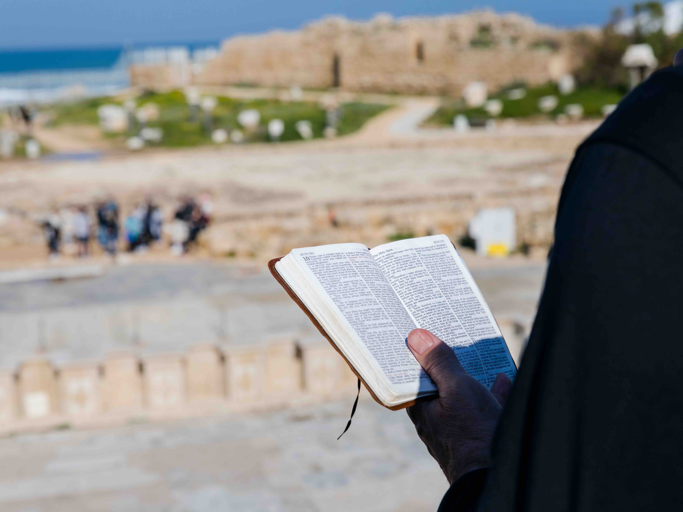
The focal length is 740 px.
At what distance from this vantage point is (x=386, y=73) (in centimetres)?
4243

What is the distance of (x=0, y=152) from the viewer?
88.7 feet

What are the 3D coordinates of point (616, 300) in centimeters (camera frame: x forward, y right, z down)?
(81, 30, 5)

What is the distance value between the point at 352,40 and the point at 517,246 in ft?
104

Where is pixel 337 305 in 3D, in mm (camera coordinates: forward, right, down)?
(1322, -7, 89)

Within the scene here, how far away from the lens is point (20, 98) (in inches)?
1281

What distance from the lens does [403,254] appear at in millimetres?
1579

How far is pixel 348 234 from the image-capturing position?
1609cm

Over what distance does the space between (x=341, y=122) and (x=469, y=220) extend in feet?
50.7

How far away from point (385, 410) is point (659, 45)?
28.9 m

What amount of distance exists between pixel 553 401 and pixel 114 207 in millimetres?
14756

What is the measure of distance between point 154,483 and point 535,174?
17.2 meters

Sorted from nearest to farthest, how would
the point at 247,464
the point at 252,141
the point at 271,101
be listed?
the point at 247,464
the point at 252,141
the point at 271,101

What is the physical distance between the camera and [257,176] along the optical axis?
22.2 meters

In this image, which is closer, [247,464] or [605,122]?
[605,122]

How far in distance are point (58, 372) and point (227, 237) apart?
26.7 ft

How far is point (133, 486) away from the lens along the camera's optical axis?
580 centimetres

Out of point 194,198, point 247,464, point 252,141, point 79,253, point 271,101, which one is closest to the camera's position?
point 247,464

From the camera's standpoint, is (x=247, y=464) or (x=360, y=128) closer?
(x=247, y=464)

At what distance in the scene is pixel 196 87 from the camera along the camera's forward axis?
45.5m

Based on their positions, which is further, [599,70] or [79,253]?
[599,70]

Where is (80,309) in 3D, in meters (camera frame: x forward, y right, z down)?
(10.28, -3.63, 0.74)

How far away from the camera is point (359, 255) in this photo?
1.48 m
